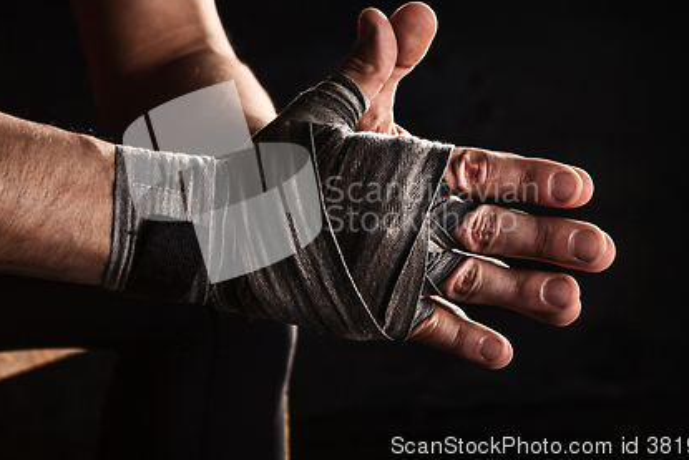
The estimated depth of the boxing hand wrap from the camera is 371 mm.
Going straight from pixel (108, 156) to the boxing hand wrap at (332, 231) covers 102 mm.
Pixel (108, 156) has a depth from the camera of 363 mm.
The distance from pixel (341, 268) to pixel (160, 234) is 80 mm.
